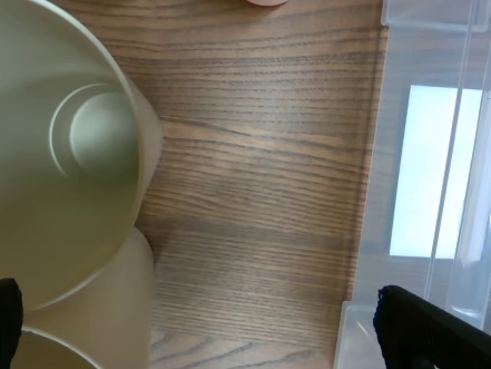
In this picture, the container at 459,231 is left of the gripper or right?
Right
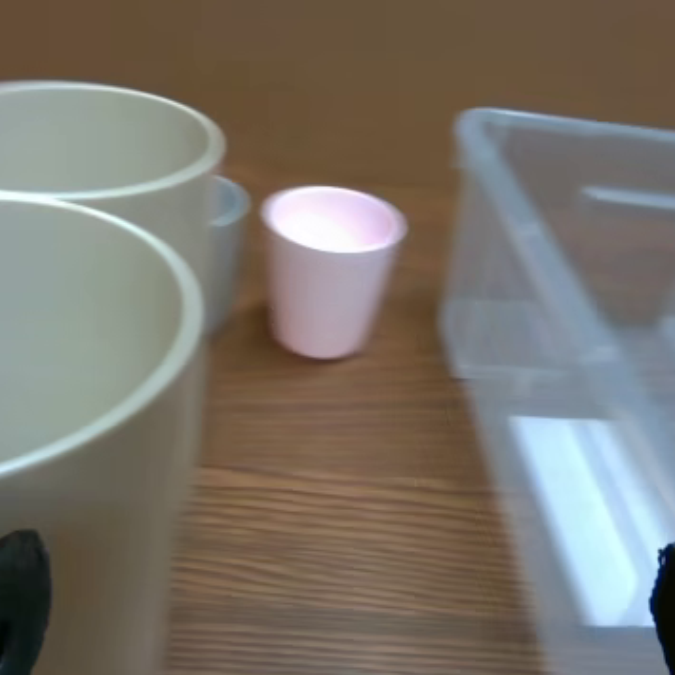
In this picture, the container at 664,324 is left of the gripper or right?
Right
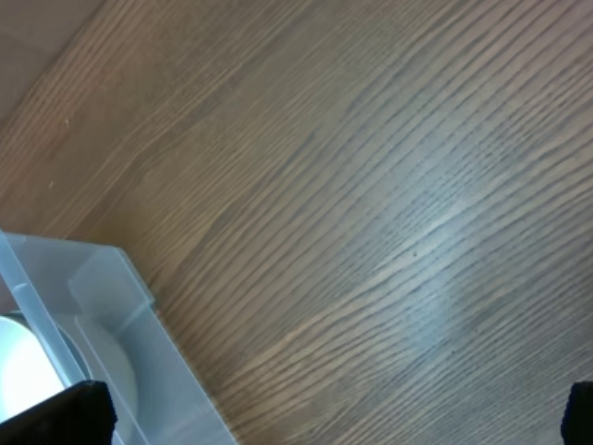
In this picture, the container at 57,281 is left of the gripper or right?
Left
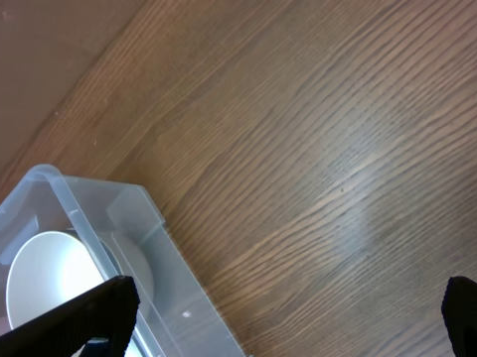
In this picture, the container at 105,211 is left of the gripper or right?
Left
